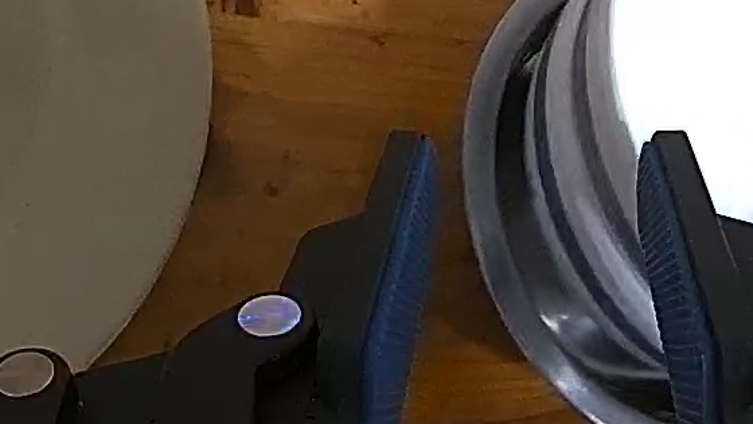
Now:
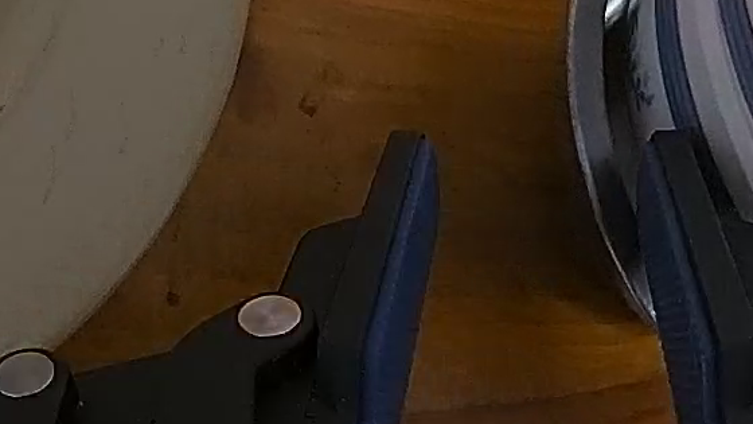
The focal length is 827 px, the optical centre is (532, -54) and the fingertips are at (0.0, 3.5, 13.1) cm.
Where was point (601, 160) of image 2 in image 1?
[493, 243]
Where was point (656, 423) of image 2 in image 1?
out of view
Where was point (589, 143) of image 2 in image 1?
[483, 229]
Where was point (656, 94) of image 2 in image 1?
[536, 178]
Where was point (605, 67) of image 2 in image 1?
[499, 162]
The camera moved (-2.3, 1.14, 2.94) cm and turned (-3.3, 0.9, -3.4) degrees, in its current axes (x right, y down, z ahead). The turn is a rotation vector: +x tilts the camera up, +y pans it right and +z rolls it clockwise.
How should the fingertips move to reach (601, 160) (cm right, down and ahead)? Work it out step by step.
In image 1: (493, 243)
Lens distortion: small
With the camera's turn undone = (493, 243) rotated by (3.3, -0.9, 3.4) degrees = (465, 187)
Shift in x = 465 - 601 = -136 px
Pixels from centre = 465 - 532 = -67 px
Depth = (focal length * move right - pixels from centre * move ahead) / shift = (827 * (-2.3) - (-67) * 2.94) / (-136) = (-1902.1 - (-196.98)) / (-136) = -1705.12 / (-136) = 12.5 cm
Right of the camera = (x - centre x) * depth / focal length = (601 - 532) * 12.5 / 827 = 1.0 cm
Down from the camera = (y - centre y) * depth / focal length = (160 - (-54)) * 12.5 / 827 = 3.2 cm
From the fingertips = (right, down, depth) - fingertips = (1.0, 3.2, 12.5) - (0.0, 3.5, 13.1) = (1.0, -0.3, -0.6) cm
Between the fingers? yes
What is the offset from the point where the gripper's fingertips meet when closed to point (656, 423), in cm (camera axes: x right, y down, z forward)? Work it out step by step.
In image 1: out of view, so can't triangulate
Estimated depth ≈ 15.2 cm
Right of the camera ≈ 2.6 cm
Down from the camera ≈ 10.0 cm
From the fingertips = (right, down, depth) - fingertips = (2.6, 10.0, 15.2) - (0.0, 3.5, 13.1) = (2.6, 6.5, 2.1) cm
Between the fingers? no
